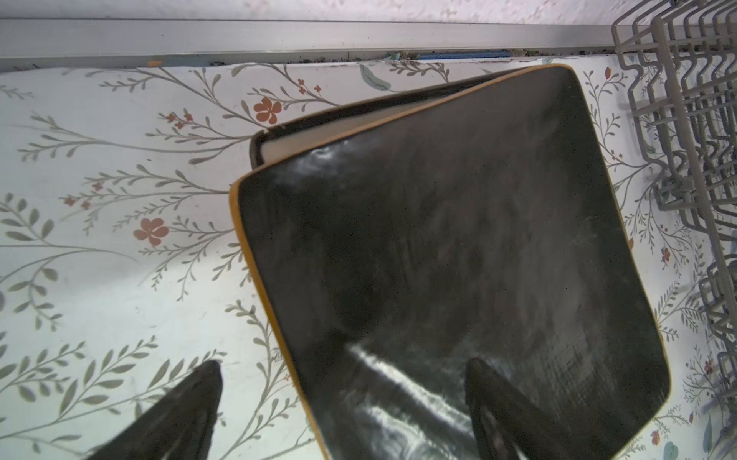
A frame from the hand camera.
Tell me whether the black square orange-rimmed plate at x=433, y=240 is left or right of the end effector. Confirmed: right.
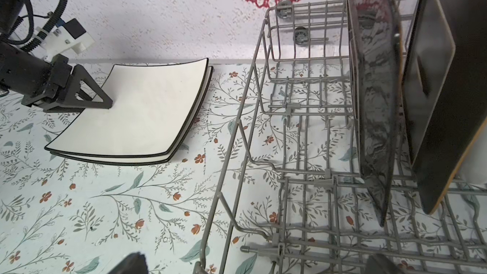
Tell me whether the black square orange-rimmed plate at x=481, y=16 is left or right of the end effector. Confirmed: right.
